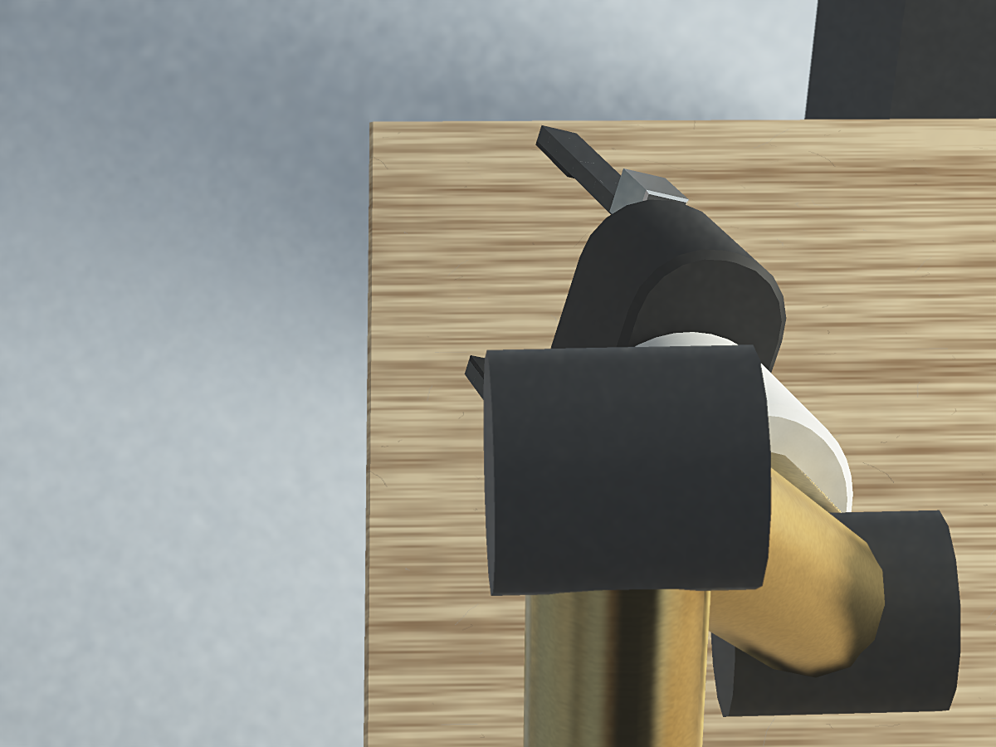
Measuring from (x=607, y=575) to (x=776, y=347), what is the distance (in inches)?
11.58

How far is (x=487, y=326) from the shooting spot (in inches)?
54.60

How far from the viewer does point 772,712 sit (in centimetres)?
79.2

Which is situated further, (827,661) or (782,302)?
(782,302)

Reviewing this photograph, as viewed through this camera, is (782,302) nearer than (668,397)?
No

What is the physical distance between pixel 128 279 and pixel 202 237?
8.5 cm

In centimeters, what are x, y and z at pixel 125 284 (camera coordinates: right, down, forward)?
(-32.9, -7.9, 248.5)

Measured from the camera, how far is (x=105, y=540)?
2.25m

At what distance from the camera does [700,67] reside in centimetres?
273.5

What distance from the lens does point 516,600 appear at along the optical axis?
4.108 feet

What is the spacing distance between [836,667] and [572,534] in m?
0.17

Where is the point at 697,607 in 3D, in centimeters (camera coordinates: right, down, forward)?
(4.7, 5.6, 66.8)

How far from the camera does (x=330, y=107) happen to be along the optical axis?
2.68 meters

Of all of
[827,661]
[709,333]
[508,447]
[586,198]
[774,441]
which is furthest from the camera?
[586,198]

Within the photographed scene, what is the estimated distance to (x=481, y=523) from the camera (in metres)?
1.29

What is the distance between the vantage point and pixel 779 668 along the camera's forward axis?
775 millimetres

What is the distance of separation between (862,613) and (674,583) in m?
0.13

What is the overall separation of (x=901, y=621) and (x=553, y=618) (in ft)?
0.49

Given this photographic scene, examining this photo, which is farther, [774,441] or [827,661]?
[774,441]

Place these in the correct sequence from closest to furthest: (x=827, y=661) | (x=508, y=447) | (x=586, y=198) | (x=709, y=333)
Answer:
(x=508, y=447) < (x=827, y=661) < (x=709, y=333) < (x=586, y=198)

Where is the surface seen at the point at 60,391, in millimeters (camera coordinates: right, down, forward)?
(-371, 15, 2382)

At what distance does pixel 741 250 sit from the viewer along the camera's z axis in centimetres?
92.5

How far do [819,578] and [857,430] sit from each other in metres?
0.61
